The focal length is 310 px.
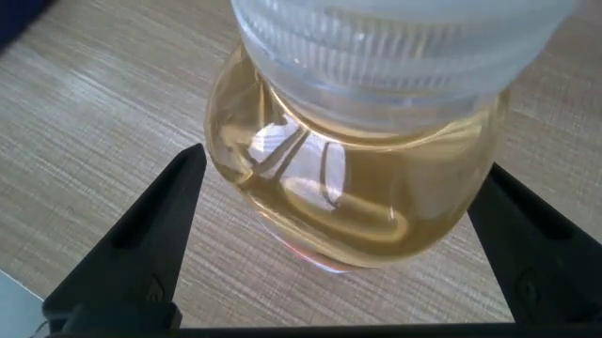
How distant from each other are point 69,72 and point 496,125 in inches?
12.26

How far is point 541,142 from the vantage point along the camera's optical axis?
20.0cm

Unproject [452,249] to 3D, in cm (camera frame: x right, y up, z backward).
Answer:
(9.0, -4.7, -17.8)

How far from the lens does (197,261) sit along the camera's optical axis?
0.590 feet

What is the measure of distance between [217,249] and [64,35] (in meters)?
0.22

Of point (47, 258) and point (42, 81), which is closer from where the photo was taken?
point (47, 258)

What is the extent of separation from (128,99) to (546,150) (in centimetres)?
28.9

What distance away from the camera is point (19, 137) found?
0.21 m

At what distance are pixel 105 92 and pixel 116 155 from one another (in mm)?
54

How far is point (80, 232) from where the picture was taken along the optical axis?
18.8cm

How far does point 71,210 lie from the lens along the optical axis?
0.19 metres

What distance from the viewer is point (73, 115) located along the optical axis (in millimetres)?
219

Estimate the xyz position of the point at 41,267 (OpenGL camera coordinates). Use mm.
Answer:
(-154, -59, -182)

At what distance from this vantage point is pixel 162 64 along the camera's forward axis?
0.23 metres

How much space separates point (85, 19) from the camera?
0.25 m

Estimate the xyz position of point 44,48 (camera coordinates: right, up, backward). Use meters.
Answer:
(-0.202, 0.096, -0.242)

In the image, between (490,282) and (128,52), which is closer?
(490,282)

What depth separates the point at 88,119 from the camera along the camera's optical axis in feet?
0.71

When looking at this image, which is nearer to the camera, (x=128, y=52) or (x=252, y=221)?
(x=252, y=221)

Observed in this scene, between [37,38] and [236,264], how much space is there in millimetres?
247

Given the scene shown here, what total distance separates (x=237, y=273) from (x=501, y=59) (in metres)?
0.23
